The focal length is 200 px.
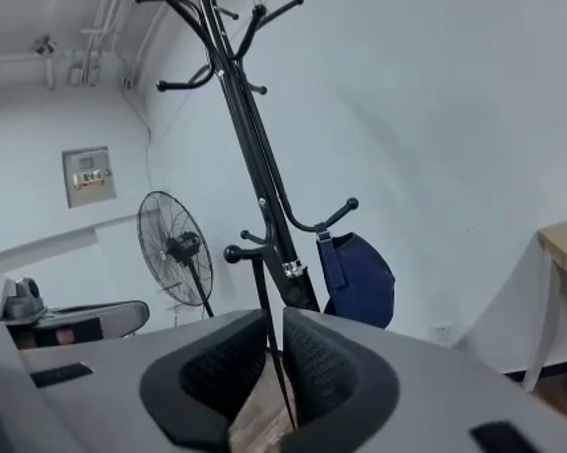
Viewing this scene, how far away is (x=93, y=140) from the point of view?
1590 millimetres

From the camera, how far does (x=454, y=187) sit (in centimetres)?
59.7

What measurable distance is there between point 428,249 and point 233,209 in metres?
1.15

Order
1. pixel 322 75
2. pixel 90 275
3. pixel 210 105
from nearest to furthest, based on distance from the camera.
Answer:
pixel 322 75 < pixel 210 105 < pixel 90 275

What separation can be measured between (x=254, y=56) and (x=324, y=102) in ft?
1.86

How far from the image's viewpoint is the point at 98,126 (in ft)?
5.32

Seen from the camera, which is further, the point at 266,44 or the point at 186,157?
the point at 186,157

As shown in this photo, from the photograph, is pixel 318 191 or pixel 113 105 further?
pixel 113 105

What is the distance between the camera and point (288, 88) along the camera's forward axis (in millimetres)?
863

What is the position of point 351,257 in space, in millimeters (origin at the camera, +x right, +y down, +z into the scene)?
(108, 50, 316)

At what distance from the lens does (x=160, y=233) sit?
134.6 centimetres

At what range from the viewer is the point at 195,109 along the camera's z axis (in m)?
1.35

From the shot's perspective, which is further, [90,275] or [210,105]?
[90,275]

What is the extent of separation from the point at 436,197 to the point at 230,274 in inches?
59.07

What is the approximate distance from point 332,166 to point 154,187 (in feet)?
6.84

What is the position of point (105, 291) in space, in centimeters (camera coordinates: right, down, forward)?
(-183.5, 72.1, 163.3)

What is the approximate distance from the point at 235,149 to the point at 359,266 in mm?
1126

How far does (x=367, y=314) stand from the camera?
0.30 m

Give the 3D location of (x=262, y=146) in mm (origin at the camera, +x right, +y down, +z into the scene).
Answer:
(-36, -138, 331)

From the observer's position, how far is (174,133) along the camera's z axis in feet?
5.29

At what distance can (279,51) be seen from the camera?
0.82 m

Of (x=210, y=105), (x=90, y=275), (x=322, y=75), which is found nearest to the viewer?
(x=322, y=75)

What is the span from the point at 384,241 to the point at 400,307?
0.33 metres
